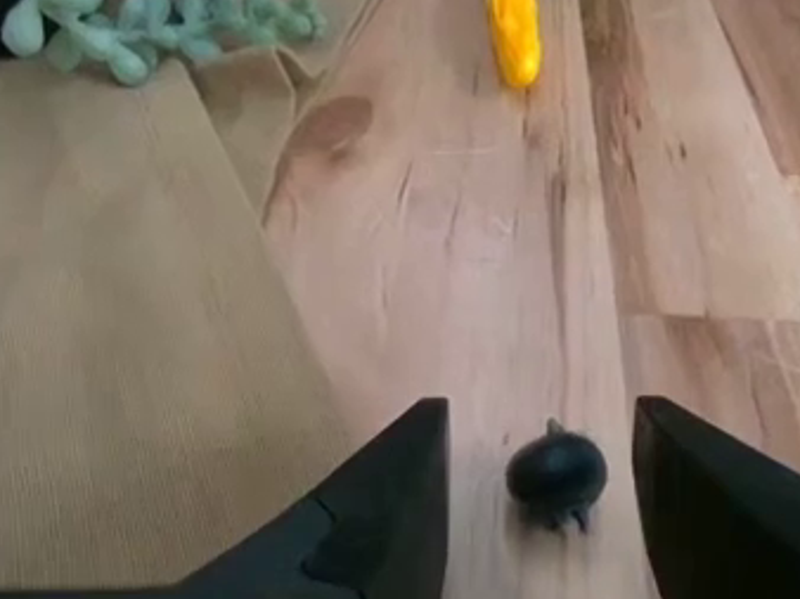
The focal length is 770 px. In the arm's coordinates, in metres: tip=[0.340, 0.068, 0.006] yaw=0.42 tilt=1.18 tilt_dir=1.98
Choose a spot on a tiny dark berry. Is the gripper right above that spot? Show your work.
Tiny dark berry: at (557, 472)
Where the gripper would land: (547, 459)
Gap right in the image ≈ 0.001 m
Gap up in the image ≈ -0.002 m
Image right, in the arm's axes = (cos(yaw), sin(yaw)) = (cos(0.42), sin(0.42)) = (0.913, 0.408)
Image up, in the arm's axes = (-sin(yaw), cos(yaw)) = (-0.408, 0.913)
Move = gap right · image right + gap up · image up = 0.001 · (0.913, 0.408) + (-0.002) · (-0.408, 0.913) = (0.002, -0.001) m
Target = tip + move = (0.340, 0.068) + (0.002, -0.001) = (0.342, 0.067) m
Length of the move = √(0.002² + (-0.001)²) = 0.002 m
Lined up (within 0.02 m)? 0.002 < 0.02, so yes
